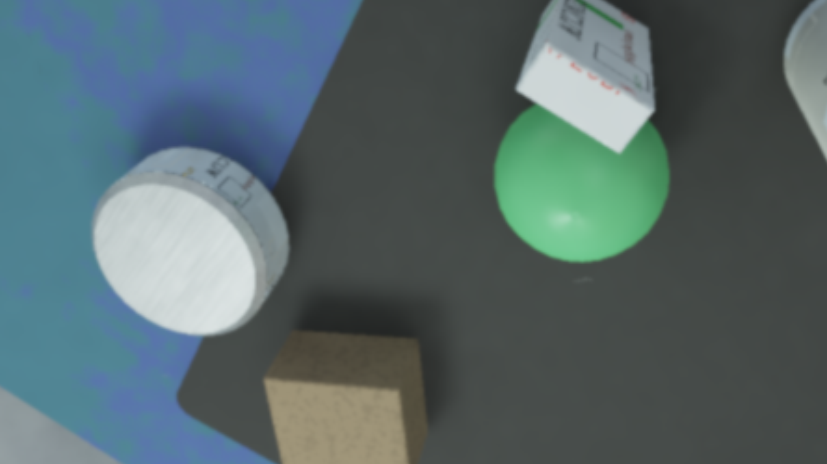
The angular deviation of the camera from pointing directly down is 33°.
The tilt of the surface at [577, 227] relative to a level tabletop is 9°.
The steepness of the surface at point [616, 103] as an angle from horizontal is 1°.
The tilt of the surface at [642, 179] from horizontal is 49°.
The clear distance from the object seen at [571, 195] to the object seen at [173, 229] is 10.8 centimetres.
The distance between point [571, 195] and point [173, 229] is 17.6 centimetres.
